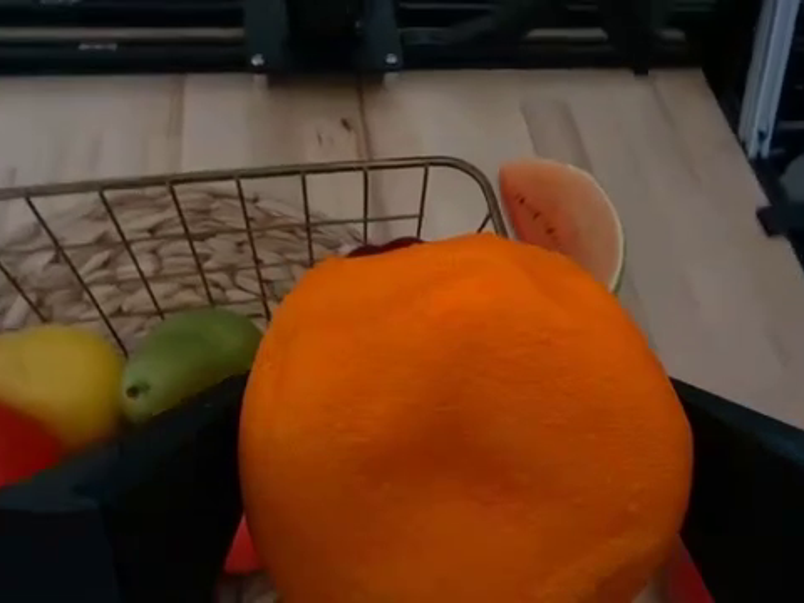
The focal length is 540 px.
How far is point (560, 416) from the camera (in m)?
0.074
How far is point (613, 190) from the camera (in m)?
0.444
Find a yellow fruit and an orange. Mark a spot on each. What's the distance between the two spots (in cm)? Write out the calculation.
Yellow fruit: at (7, 377), depth ~ 23.1 cm
Orange: at (456, 417), depth ~ 7.3 cm
Offset in the image plane ~ 18.0 cm
Depth offset = 23.1 - 7.3 = 15.8 cm
Total distance = sqrt(offset in the image plane**2 + depth offset**2) = sqrt(18.0**2 + 15.8**2) = 24.0 cm
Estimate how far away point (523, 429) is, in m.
0.074
